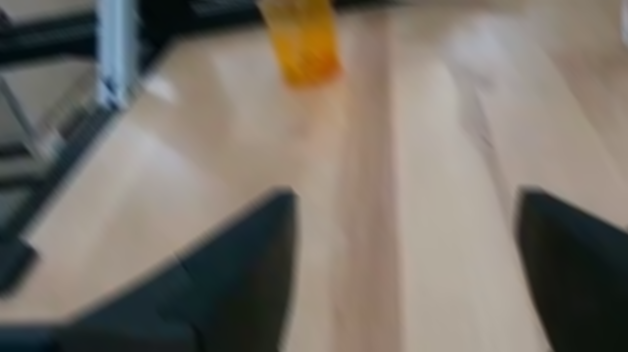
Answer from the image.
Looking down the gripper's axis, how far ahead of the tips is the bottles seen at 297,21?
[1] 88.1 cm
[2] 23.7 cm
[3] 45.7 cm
2

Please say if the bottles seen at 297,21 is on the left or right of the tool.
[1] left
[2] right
1

